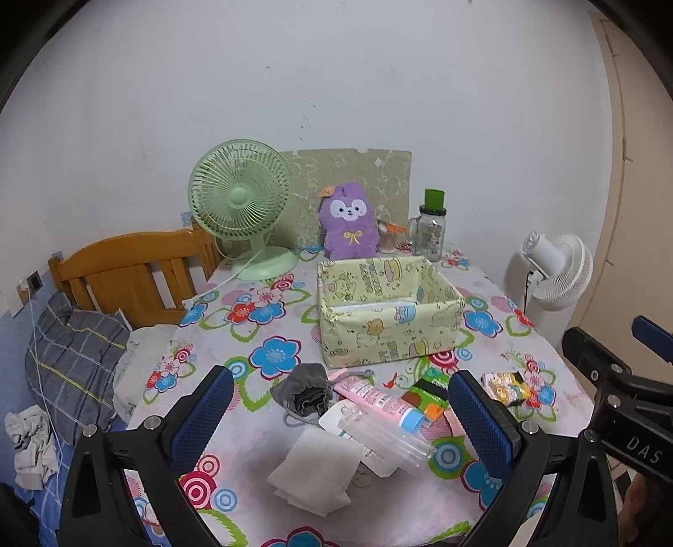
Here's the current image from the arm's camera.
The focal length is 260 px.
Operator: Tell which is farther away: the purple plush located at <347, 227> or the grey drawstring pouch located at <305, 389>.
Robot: The more distant is the purple plush.
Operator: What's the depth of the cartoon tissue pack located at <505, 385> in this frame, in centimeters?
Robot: Close to 28.1 cm.
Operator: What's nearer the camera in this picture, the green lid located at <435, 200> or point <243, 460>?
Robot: The closer one is point <243, 460>.
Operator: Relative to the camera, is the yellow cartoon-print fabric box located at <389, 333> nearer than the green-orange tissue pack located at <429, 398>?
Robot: nope
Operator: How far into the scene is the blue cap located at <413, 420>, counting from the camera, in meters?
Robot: 0.254 m.
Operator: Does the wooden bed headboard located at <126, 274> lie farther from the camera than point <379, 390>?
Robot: yep
